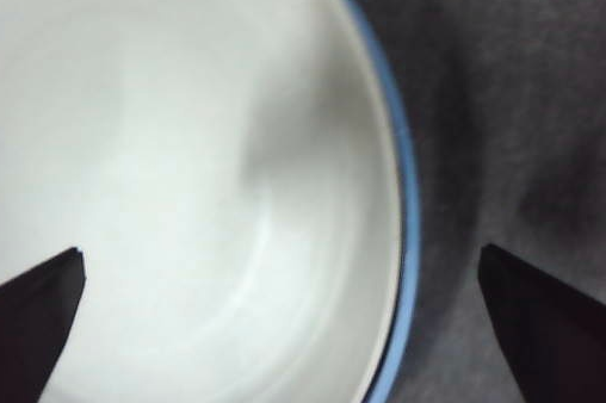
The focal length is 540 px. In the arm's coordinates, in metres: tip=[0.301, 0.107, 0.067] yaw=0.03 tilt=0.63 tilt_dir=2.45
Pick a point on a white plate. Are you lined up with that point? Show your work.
White plate: pixel (137, 82)
Where the gripper would land if lowered vertically: (342, 241)
Gap right in the picture ≈ -0.074 m
Gap up in the picture ≈ 0.048 m
Picture right, in the arm's axes = (cos(yaw), sin(yaw)) = (cos(0.03), sin(0.03)) = (1.000, 0.030)
Picture up, in the arm's axes = (-sin(yaw), cos(yaw)) = (-0.030, 1.000)
Move = gap right × picture right + gap up × picture up = -0.074 × (1.000, 0.030) + 0.048 × (-0.030, 1.000) = (-0.075, 0.046) m
New position = tip + move = (0.301, 0.107) + (-0.075, 0.046) = (0.226, 0.153) m
Length of the move = √((-0.075)² + 0.046²) = 0.088 m
Lined up (within 0.02 m)? 0.088 ≥ 0.02, so no
